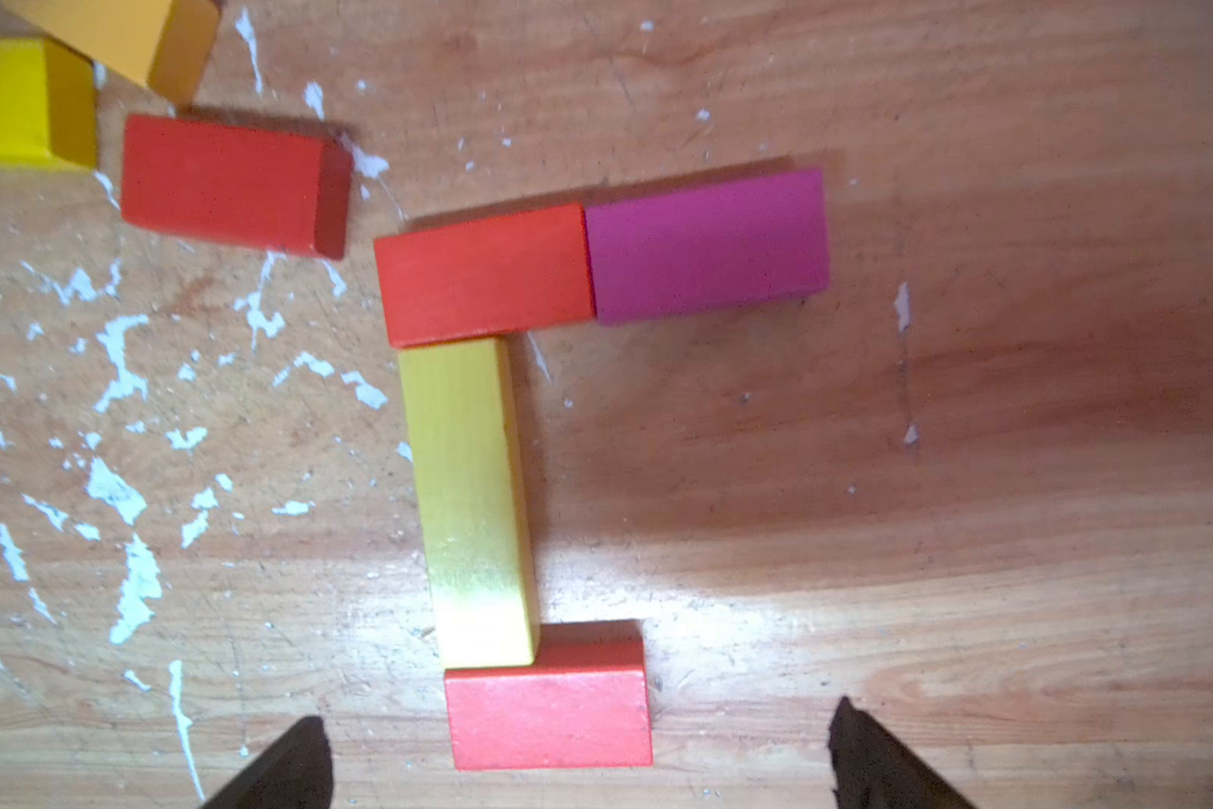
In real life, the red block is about 59 mm long.
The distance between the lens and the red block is 152 mm.
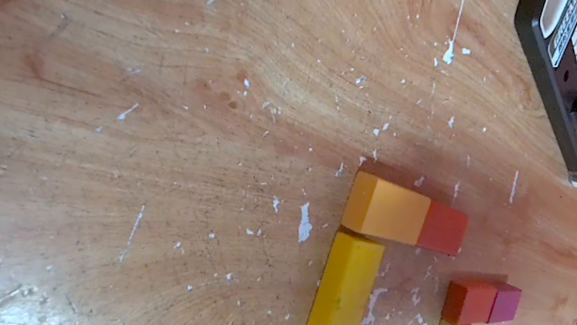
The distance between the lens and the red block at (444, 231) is 307 mm.
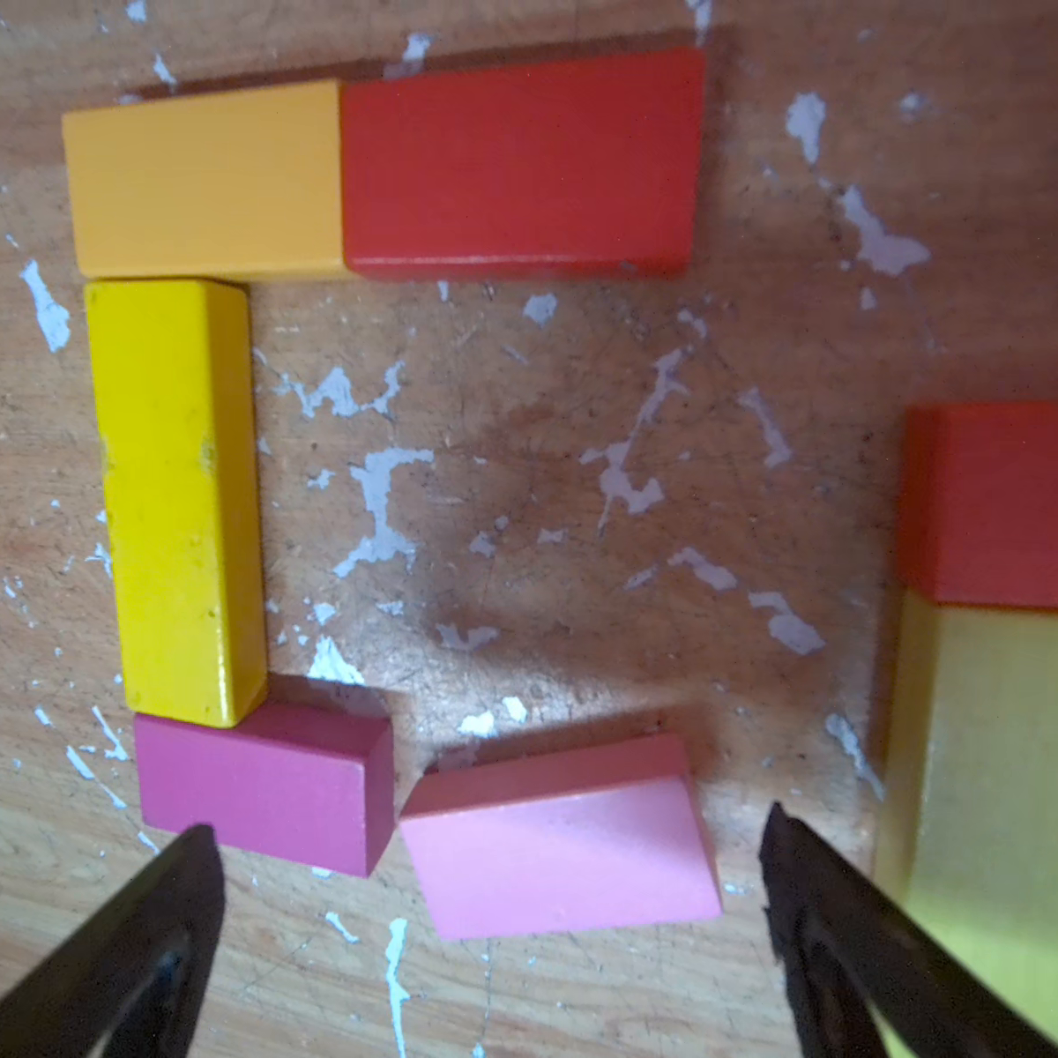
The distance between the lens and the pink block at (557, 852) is 120 mm.
